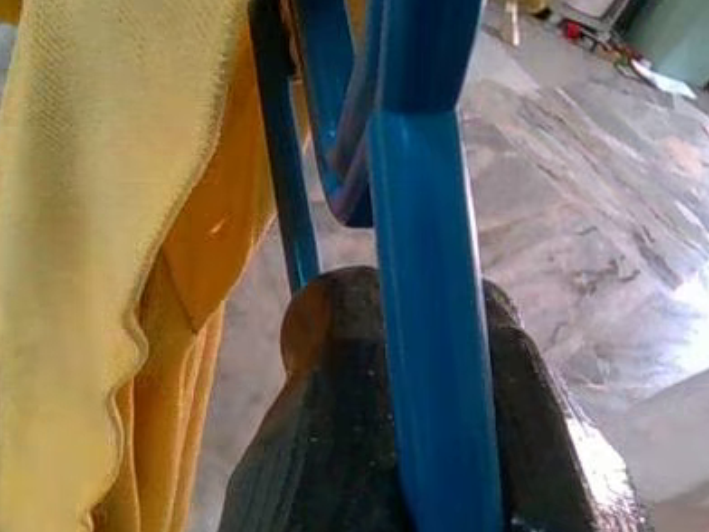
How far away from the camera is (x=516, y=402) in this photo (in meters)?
0.067

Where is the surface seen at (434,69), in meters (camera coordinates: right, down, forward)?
(0.007, -0.016, 0.061)

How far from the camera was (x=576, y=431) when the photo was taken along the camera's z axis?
66mm

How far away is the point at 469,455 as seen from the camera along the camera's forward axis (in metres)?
0.059

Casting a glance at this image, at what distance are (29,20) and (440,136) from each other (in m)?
0.092

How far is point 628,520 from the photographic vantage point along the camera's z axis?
0.058m

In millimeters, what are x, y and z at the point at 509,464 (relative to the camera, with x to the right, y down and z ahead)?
(13, 17, 62)

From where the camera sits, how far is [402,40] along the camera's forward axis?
0.059 metres

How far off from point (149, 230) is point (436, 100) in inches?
2.84

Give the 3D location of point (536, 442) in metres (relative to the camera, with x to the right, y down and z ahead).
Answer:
(0.016, 0.015, 0.063)

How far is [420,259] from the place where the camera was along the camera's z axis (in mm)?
60

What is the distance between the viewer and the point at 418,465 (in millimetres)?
59

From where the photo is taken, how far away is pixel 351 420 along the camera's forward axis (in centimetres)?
6.5

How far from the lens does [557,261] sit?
150.7cm
